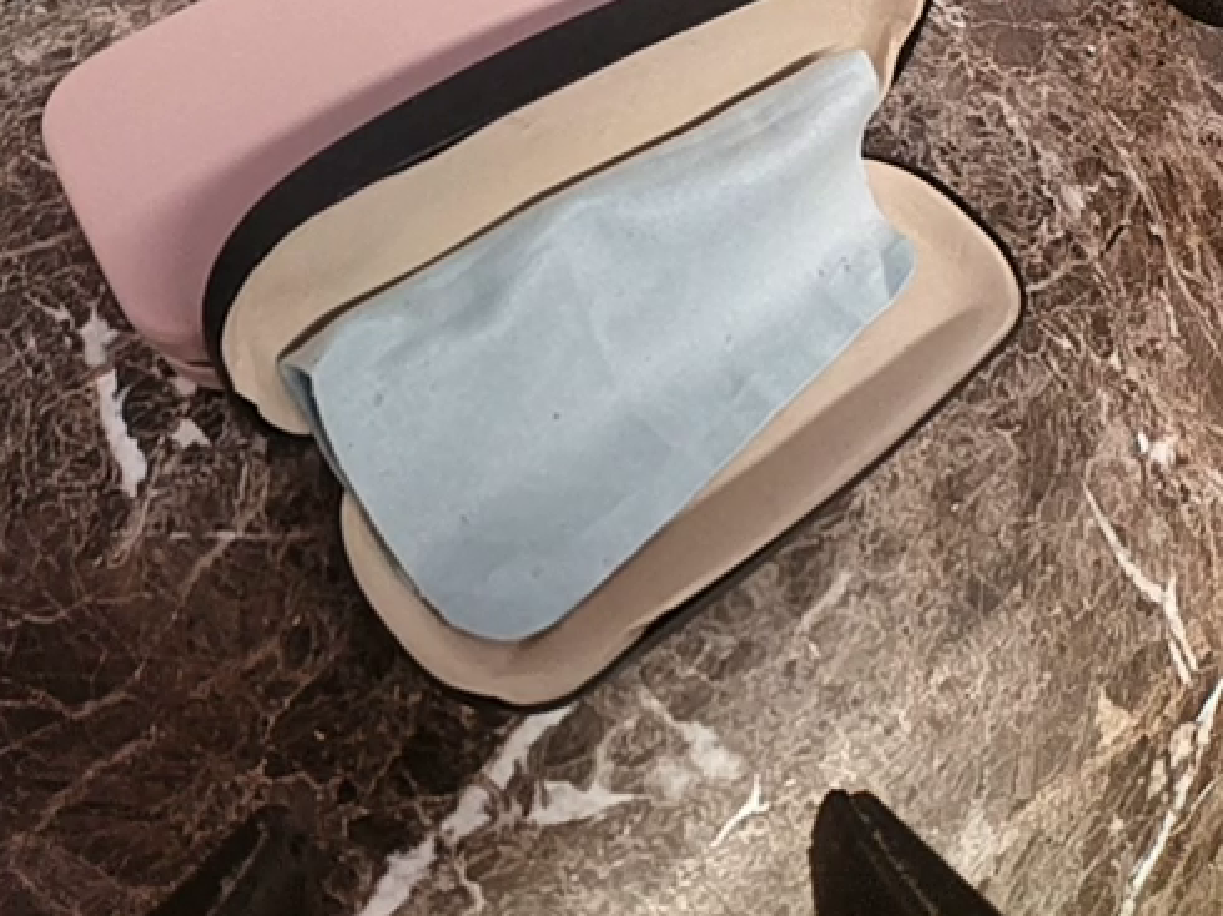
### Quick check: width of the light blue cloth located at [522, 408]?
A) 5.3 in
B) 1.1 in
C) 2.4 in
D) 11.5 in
C

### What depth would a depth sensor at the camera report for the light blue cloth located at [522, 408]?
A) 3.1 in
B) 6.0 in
B

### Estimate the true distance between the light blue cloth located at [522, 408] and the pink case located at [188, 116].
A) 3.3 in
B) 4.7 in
A

